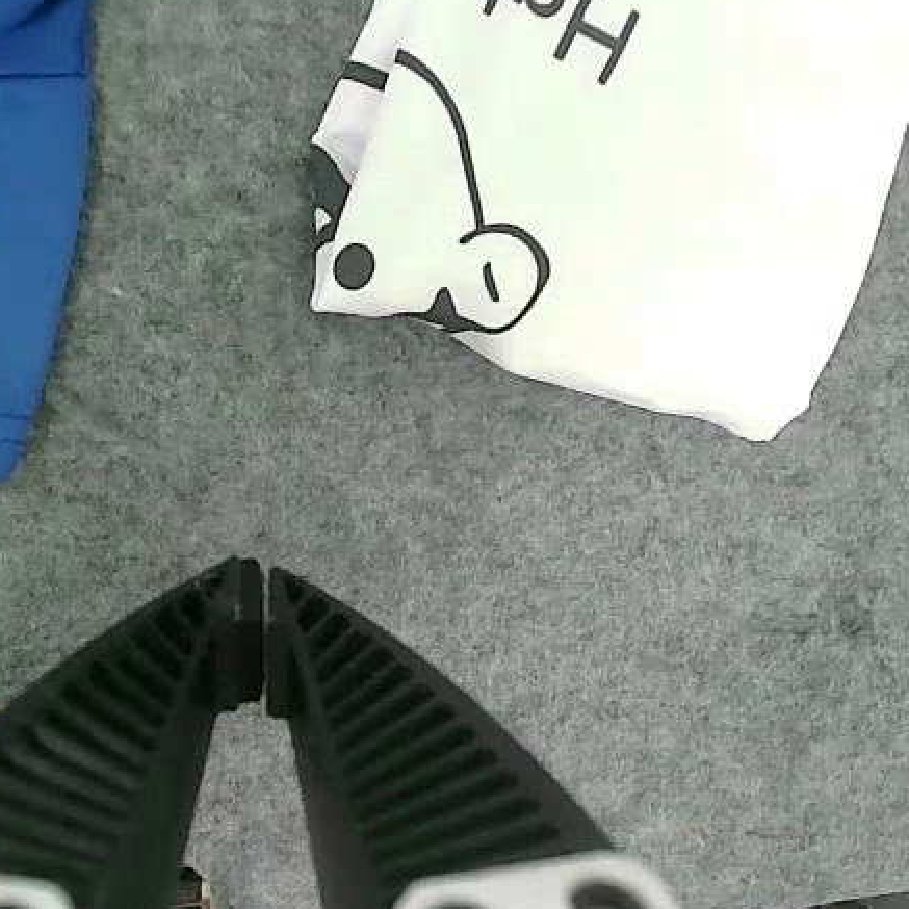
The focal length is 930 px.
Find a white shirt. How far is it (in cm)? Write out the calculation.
Pixel: (641, 209)
Opposite edges: (355, 48), (886, 196)
Span in pixels = sqrt((886 - 355)**2 + (196 - 48)**2) = 551 px
True span ~ 14.1 cm
Depth = focal length * true span / span in pixels = 930 * 14.1 / 551 = 23.8 cm
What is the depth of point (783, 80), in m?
0.235
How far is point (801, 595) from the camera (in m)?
0.297
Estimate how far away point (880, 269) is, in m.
0.283
